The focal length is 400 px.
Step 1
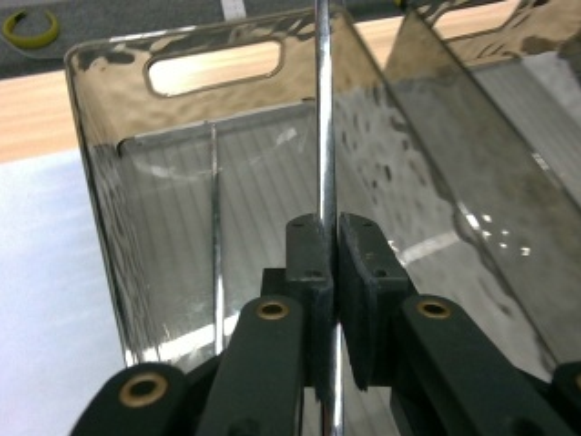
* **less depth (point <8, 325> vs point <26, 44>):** point <8, 325>
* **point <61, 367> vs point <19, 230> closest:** point <61, 367>
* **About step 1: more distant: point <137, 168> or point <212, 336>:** point <137, 168>
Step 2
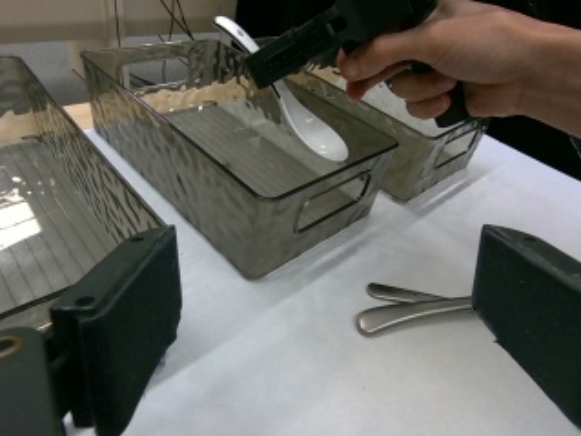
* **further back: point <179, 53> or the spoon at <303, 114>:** point <179, 53>
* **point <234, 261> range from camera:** 29 cm
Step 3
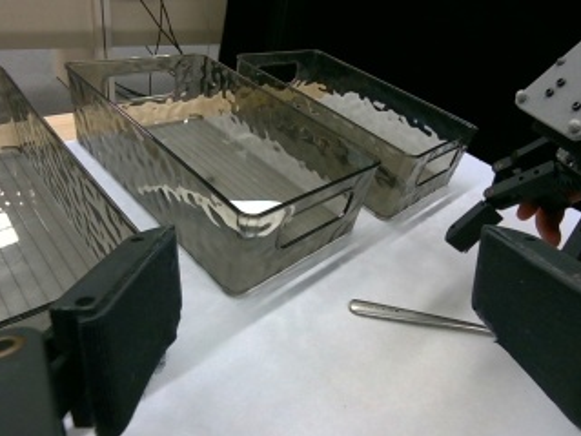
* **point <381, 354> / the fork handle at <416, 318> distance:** 5 cm
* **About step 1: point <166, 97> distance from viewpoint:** 25 cm
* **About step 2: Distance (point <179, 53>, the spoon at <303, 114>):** 22 cm
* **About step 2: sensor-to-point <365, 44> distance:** 24 cm
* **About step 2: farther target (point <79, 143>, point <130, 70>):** point <130, 70>
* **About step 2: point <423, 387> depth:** 24 cm
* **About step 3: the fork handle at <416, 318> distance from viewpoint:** 30 cm
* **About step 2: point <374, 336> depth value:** 27 cm
